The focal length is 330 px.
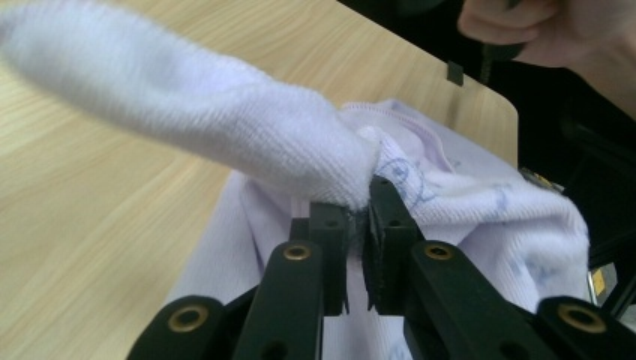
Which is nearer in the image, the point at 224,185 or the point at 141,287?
the point at 141,287

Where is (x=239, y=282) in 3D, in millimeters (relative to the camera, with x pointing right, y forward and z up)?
(-37, 155, -49)

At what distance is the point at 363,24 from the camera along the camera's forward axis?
0.39 m

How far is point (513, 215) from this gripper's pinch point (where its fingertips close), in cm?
7.4

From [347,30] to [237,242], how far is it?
0.29m

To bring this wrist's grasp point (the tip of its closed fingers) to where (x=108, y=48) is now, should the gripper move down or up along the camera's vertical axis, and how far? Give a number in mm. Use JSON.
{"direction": "up", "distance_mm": 40}

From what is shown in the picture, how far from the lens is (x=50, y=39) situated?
3.00 inches

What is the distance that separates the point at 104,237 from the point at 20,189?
4.7 cm

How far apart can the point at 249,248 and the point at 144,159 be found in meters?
0.08

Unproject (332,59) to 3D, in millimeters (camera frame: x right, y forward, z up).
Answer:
(15, 319, 118)

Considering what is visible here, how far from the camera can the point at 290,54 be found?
0.984 ft

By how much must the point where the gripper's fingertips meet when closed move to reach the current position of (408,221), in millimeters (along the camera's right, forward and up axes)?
(12, -33, -4)

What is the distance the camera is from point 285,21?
0.33 metres

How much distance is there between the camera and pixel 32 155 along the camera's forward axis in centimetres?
16.6

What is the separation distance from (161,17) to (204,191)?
0.18 meters

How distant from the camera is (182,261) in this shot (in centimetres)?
15.9

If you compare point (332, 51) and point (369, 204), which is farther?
point (332, 51)

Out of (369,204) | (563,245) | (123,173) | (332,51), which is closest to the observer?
(369,204)

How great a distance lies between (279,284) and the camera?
0.201 feet

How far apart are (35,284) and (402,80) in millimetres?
326

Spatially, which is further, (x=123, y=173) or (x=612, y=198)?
(x=612, y=198)

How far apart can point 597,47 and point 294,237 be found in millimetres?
237

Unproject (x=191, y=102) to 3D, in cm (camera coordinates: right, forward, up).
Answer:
(-3.4, 8.7, 2.1)

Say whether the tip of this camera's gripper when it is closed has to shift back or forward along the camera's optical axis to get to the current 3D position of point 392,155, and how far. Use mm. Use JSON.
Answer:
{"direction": "forward", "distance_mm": 26}

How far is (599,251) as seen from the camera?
0.40 m

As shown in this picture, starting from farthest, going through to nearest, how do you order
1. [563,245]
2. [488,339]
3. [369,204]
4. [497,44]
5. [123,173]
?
[497,44]
[123,173]
[563,245]
[369,204]
[488,339]

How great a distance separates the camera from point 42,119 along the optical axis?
0.18 metres
